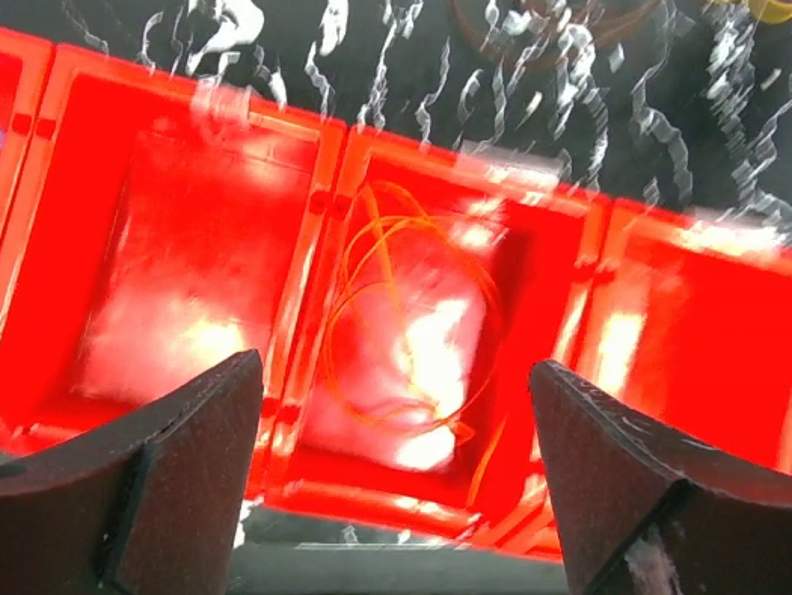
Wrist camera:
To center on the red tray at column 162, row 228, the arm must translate left.
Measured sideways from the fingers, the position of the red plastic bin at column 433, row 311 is 1.5 cm right.
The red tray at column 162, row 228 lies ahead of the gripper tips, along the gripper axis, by 14.3 cm.
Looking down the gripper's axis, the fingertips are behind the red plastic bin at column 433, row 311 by 12.3 cm.
